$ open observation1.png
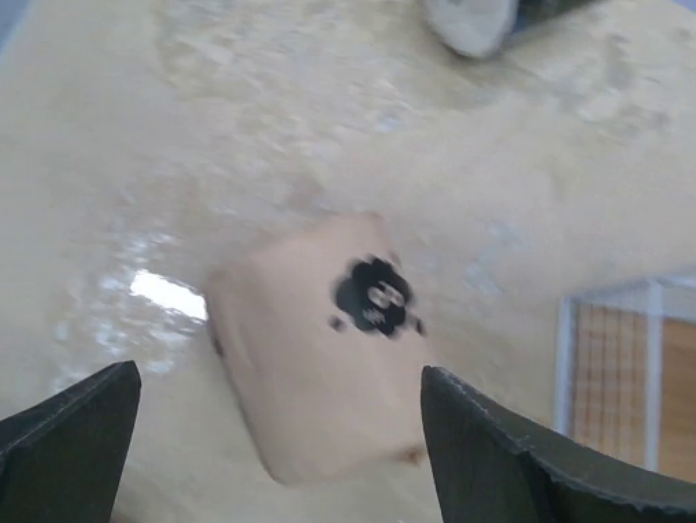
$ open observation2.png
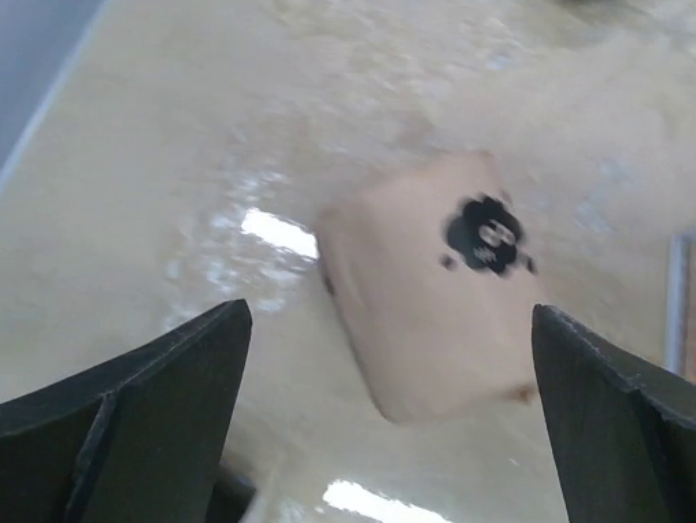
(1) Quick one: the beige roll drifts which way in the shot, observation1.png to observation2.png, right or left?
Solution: Right
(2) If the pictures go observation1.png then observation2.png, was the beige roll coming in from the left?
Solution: Yes
